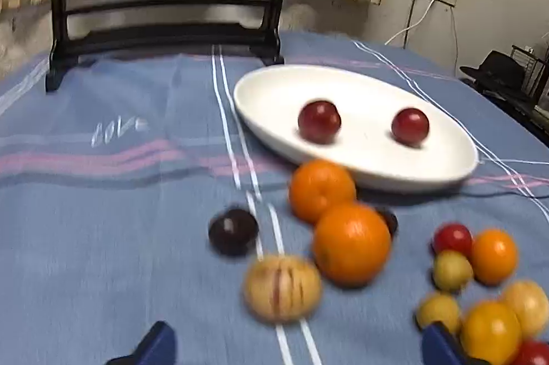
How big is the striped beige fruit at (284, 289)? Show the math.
Real span ≈ 3.8 cm
Endpoints: (243, 289), (322, 289)
Apparent span = 322 - 243 = 79 px
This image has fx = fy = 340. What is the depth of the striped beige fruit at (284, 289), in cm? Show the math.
Distance = focal length * real span / apparent span = 340 * 3.8 / 79 = 16.4 cm
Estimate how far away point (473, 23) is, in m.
1.131
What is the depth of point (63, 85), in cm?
35.7
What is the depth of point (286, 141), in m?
0.242
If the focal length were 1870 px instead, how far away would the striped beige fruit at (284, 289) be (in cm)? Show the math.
Distance = focal length * real span / apparent span = 1870 * 3.8 / 79 = 89.9 cm
